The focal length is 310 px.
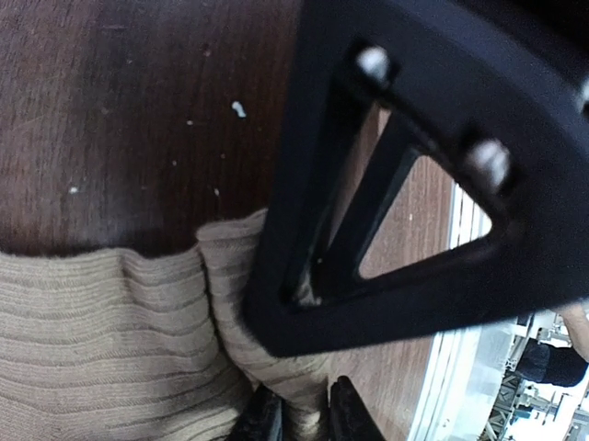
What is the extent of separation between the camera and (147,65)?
60mm

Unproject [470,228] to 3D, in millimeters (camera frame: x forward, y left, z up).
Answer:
(216, -130, 1)

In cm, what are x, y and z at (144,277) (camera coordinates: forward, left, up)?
(6.6, 3.7, -1.1)

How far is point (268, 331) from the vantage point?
0.236 feet

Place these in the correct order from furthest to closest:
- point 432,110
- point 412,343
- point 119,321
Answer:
point 412,343, point 119,321, point 432,110

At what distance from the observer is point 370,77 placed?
42mm

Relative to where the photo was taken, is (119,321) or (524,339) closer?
(119,321)

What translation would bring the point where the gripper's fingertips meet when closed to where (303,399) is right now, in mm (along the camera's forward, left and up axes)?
(-16, 1, 6)

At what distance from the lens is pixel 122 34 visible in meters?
0.05

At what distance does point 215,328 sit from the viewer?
0.265 feet

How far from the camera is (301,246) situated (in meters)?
0.06

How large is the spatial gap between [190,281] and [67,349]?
1.43 inches

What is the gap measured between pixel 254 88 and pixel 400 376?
0.566 feet

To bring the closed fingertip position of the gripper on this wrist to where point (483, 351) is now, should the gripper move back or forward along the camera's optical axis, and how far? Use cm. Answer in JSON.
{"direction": "forward", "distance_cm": 22.7}

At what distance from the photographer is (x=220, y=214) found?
0.261 feet

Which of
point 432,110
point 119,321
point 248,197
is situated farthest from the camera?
point 248,197

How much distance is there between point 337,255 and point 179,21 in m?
0.08

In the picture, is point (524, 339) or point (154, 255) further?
point (524, 339)

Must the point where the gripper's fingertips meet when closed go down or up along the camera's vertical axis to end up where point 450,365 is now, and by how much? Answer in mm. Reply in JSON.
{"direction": "down", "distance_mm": 66}

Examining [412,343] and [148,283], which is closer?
[148,283]

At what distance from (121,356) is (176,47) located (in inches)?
3.10

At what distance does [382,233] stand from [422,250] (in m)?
0.04

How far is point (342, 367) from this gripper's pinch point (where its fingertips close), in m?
0.04

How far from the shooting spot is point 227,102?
0.250ft

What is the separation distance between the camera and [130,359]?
0.07m

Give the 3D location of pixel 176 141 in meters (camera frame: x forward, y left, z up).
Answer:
(0.069, 0.031, 0.021)
